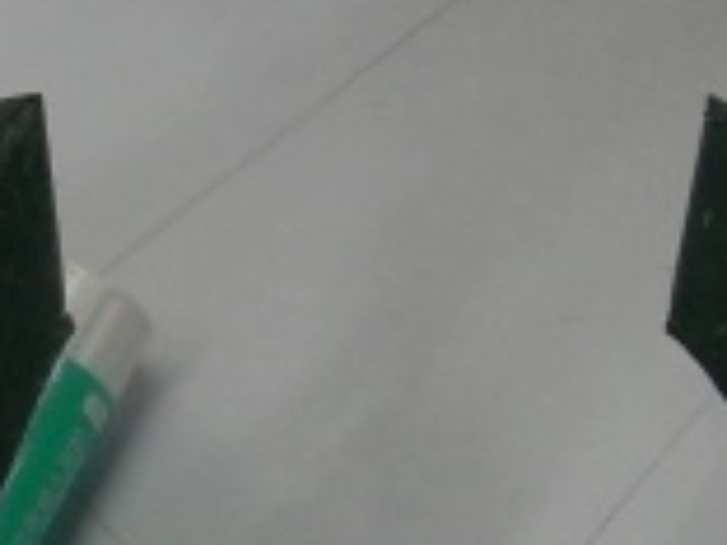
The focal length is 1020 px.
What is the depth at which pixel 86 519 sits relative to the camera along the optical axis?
0.157 m

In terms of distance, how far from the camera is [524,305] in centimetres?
18.3

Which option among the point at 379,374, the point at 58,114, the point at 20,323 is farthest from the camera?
the point at 58,114

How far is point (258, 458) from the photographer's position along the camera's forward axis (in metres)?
0.164

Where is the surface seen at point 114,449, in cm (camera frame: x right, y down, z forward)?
(-4.1, 2.9, 16.3)

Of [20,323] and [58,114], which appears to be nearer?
[20,323]

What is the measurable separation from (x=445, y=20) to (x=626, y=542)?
115 millimetres

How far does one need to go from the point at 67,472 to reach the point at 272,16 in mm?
113

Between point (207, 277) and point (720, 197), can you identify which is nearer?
point (720, 197)

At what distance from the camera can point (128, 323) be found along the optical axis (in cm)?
15.5

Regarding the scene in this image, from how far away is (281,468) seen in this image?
16.4 cm

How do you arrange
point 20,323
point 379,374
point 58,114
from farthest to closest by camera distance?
1. point 58,114
2. point 379,374
3. point 20,323

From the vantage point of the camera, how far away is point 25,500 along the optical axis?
13.9 centimetres

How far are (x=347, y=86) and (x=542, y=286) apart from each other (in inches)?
2.31

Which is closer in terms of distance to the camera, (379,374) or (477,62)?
(379,374)

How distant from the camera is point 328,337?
177 millimetres

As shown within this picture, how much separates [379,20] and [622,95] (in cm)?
5.3

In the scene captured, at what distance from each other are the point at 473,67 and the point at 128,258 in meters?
0.083

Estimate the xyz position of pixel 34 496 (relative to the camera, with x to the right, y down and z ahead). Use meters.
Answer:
(-0.047, 0.032, 0.141)

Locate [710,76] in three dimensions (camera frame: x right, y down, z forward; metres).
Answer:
(0.072, -0.041, 0.215)

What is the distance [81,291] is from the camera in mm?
151

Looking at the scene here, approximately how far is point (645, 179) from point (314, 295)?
6.9cm

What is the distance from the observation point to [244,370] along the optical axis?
0.566 ft
